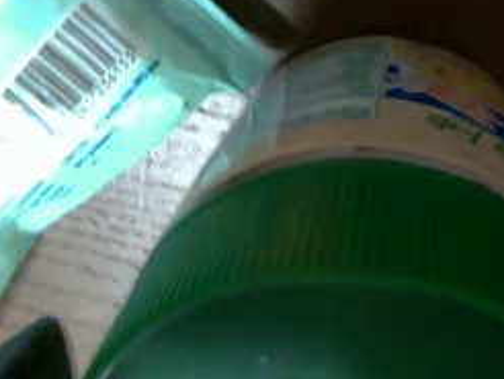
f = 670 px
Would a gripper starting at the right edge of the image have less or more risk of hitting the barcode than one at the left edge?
Less
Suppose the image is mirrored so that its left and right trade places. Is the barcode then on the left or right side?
Right
